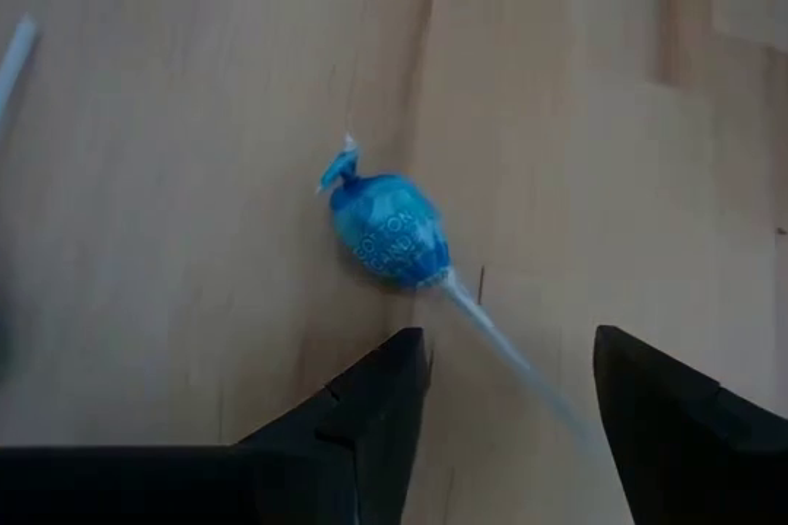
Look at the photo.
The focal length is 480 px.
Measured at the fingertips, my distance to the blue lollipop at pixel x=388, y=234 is 37 mm.
